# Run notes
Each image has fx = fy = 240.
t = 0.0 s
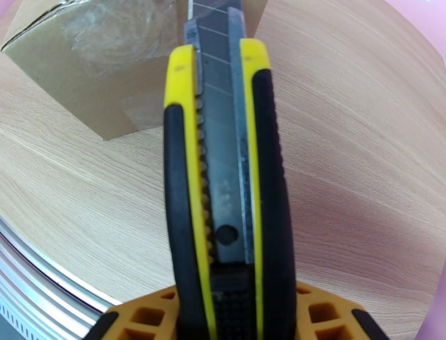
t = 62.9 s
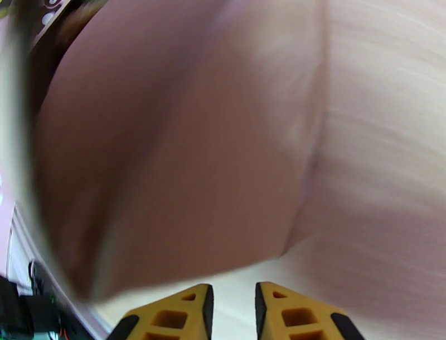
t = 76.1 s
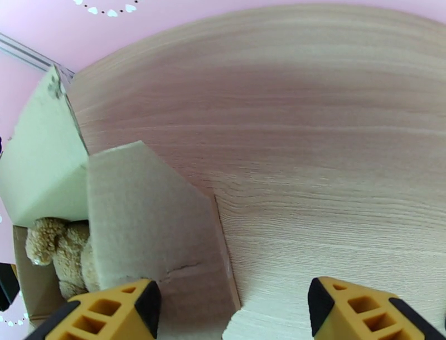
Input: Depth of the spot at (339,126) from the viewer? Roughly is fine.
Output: about 9 inches
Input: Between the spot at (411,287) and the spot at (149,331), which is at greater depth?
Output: the spot at (411,287)
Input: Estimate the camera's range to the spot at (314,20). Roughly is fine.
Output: about 10 inches
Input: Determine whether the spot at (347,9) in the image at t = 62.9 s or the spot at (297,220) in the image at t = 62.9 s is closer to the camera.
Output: the spot at (297,220) in the image at t = 62.9 s
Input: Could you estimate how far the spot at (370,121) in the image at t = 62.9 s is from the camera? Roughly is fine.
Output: about 7 inches
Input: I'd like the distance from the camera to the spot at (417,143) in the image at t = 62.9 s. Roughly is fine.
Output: about 6 inches
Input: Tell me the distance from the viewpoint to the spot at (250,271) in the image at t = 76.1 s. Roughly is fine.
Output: about 9 inches
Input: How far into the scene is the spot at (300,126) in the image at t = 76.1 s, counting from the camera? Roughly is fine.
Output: about 9 inches
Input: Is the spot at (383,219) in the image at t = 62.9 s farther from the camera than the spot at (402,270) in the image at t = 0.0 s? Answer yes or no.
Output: no
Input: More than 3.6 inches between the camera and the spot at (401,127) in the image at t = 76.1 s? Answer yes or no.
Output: yes
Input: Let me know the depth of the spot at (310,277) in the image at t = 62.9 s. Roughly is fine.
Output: about 6 inches
